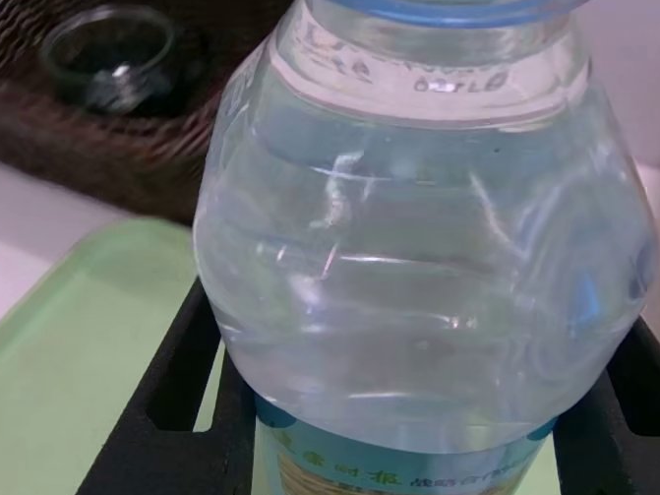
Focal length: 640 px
> Can you tell if the spot at (x=50, y=420) is closer to the camera than the spot at (x=163, y=77)? Answer yes or no.
yes
> Please give distance of the spot at (x=591, y=26) from the spot at (x=184, y=157). (in mm) Digits only.
227
> The spot at (x=183, y=12) is how far from the camera? (in mm) Digits only.
423
> How far does the spot at (x=163, y=77) sit from the spot at (x=183, y=12)? (in mm) Digits only.
68
> How far is the spot at (x=126, y=67) from me, looking through this camera? (in mm) Digits only.
408
> What's the depth of the spot at (x=591, y=26) in this frame? (in mm) Digits only.
340
> What's the range from the camera to the spot at (x=184, y=157)? (in mm) Digits only.
271
